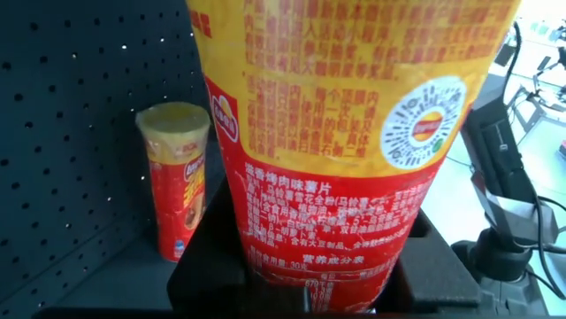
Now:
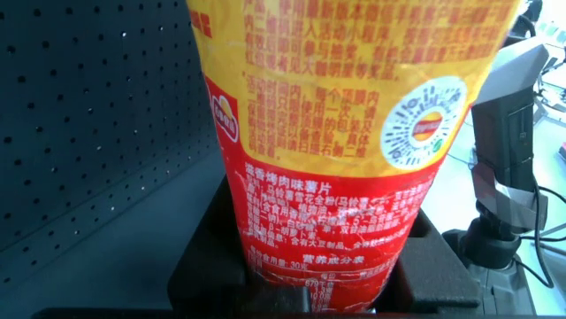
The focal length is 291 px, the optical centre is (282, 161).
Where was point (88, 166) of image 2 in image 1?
[94, 202]
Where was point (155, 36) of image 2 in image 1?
[155, 71]
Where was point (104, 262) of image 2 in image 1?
[113, 298]
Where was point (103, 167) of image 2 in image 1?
[108, 202]
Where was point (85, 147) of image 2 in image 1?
[90, 184]
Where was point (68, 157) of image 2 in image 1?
[74, 196]
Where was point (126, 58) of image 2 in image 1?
[127, 95]
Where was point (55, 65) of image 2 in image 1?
[59, 109]
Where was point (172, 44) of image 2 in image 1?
[171, 77]
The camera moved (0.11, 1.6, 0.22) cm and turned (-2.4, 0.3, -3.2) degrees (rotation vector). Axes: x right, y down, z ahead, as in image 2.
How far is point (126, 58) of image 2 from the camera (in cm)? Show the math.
Match in image 1: (127, 95)
Lens distortion: small
Corrected for the turn = (127, 95) rotated by (2.4, -0.3, 3.2) degrees = (128, 73)
Shift in y = 73 − 58 = 15 px
Pixels from centre = 73 − 161 = -88 px
Depth = (focal length × move down − pixels from centre × move ahead) / shift = (291 × 1.6 − (-88) × 0.22) / 15 = (465.6 − (-19.36)) / 15 = 484.96 / 15 = 32.3 cm
